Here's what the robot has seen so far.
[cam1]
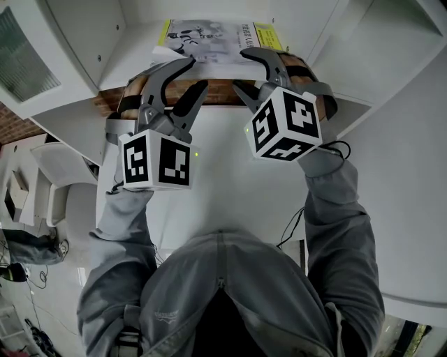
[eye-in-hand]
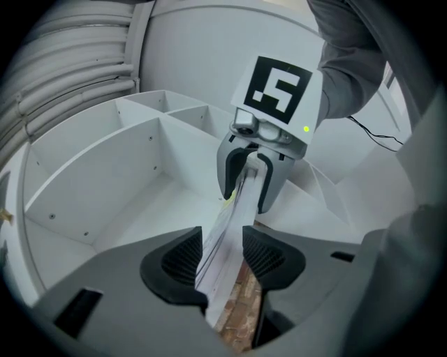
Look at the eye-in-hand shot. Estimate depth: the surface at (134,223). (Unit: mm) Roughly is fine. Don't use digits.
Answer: Two hundred sixty-one millimetres.
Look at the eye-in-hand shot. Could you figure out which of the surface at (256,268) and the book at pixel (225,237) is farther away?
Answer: The book at pixel (225,237).
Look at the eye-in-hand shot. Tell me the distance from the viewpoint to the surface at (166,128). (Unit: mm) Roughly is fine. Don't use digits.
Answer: Two hundred sixty-four millimetres.
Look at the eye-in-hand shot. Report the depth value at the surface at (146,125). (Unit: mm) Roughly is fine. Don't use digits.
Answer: Two hundred twenty-six millimetres.
